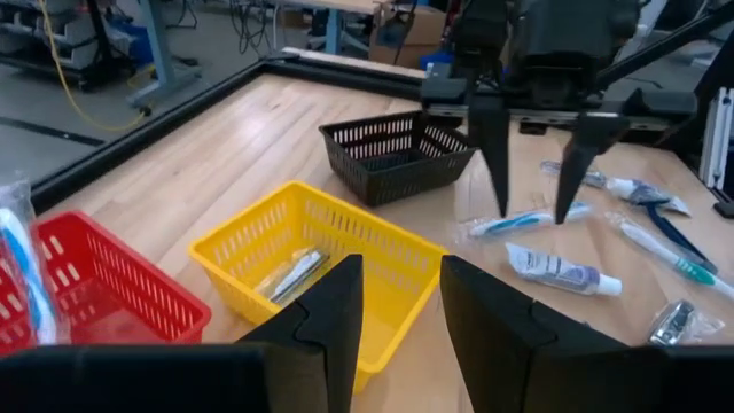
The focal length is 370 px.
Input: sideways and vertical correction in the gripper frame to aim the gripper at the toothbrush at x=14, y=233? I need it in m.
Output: 0.225 left, 0.033 down
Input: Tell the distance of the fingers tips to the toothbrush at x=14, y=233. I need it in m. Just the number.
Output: 0.250
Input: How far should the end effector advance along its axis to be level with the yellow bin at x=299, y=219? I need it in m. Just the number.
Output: 0.211
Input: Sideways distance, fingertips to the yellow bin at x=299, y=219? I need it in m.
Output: 0.073 left
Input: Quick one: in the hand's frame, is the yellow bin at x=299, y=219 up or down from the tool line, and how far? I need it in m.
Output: 0.065 down
